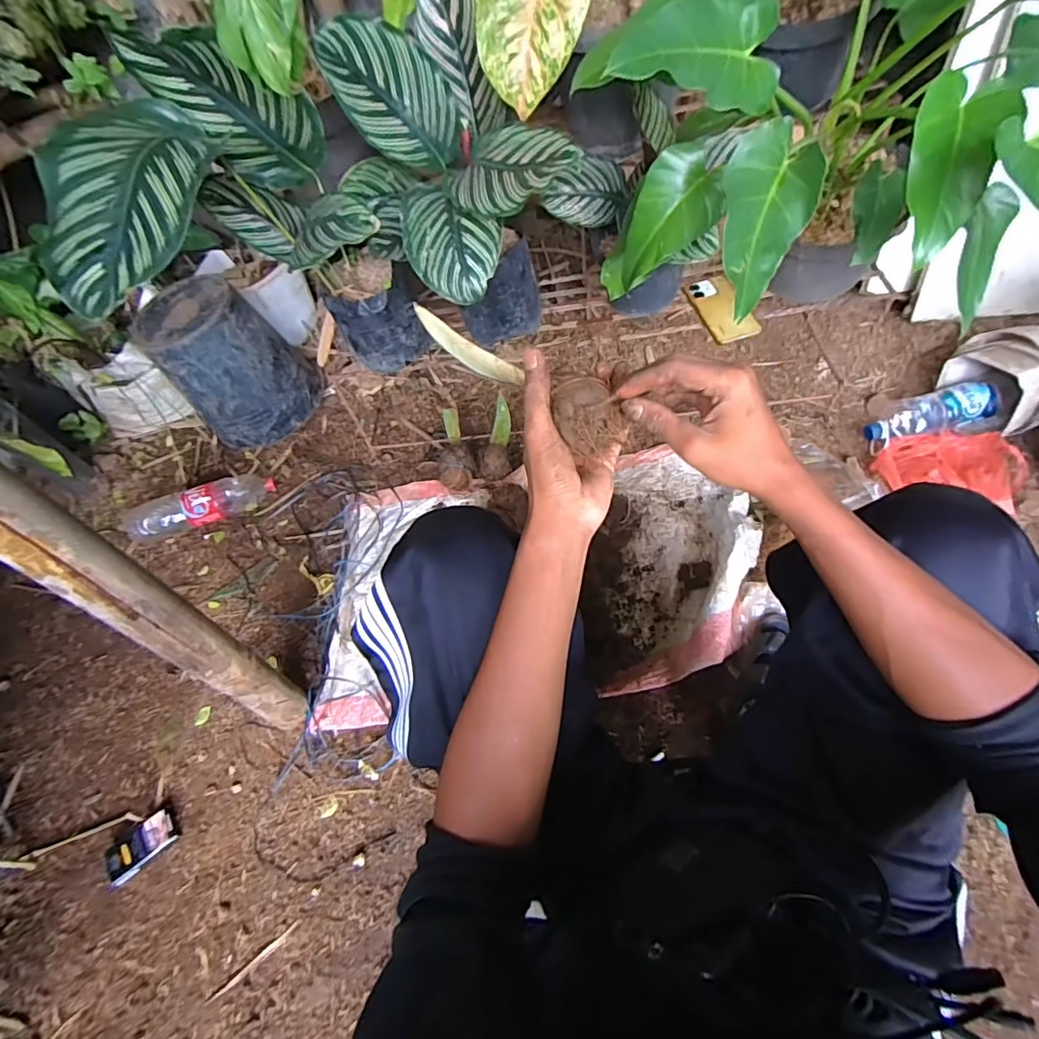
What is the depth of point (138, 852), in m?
0.759
